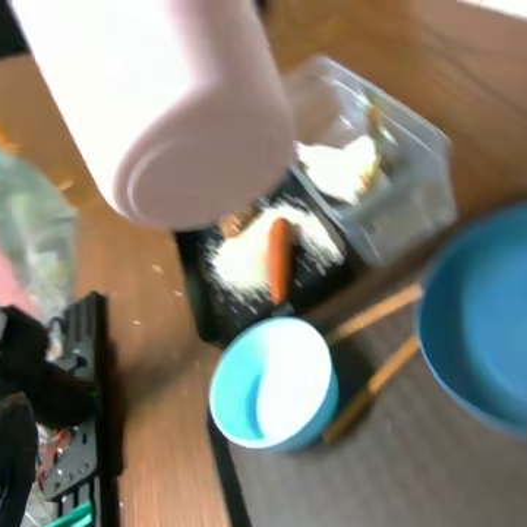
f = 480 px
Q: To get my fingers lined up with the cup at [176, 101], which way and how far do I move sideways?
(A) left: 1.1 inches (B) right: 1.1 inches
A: A
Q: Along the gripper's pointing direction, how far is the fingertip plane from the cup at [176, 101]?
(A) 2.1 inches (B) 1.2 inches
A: A
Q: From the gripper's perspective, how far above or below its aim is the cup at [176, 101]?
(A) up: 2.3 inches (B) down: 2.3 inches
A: A
